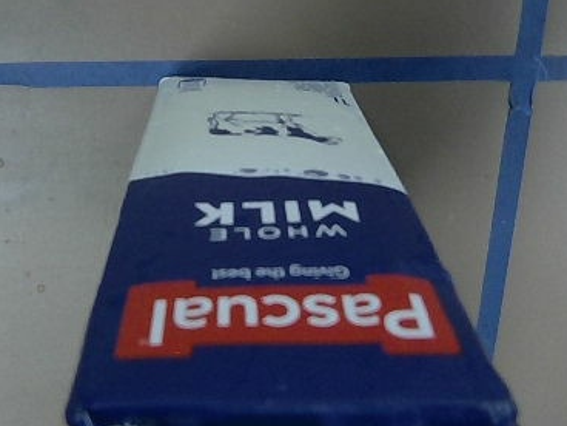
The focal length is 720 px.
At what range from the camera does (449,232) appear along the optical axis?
31.1 cm

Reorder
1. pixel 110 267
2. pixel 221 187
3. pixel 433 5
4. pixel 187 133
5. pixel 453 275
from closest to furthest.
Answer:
1. pixel 110 267
2. pixel 221 187
3. pixel 187 133
4. pixel 433 5
5. pixel 453 275

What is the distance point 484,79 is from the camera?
11.15 inches

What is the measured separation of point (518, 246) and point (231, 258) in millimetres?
204

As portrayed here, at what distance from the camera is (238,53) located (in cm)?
27.2

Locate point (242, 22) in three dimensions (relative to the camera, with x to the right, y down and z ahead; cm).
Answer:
(-1.5, -7.2, 26.7)

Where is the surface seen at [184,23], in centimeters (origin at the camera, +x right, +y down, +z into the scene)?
(-3.7, -7.1, 26.6)

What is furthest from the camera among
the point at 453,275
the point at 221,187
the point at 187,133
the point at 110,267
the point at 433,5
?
the point at 453,275

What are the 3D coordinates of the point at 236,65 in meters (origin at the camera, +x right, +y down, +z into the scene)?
(-0.018, -0.057, 0.274)

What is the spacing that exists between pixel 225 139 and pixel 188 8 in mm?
83

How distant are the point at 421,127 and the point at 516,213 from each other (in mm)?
59

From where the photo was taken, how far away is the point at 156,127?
0.22m

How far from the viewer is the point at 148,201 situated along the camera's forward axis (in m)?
0.17

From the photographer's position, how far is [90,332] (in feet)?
0.41

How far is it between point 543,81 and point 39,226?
0.697 feet

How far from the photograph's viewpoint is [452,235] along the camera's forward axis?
312 mm

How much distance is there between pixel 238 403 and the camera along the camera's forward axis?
111 millimetres

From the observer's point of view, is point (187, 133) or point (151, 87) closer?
point (187, 133)

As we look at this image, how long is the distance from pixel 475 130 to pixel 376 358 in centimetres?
19.3

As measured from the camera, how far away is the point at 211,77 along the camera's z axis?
0.27 m

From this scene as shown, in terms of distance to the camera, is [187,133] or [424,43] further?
[424,43]

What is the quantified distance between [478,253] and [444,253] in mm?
15

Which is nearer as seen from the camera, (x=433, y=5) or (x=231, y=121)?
(x=231, y=121)
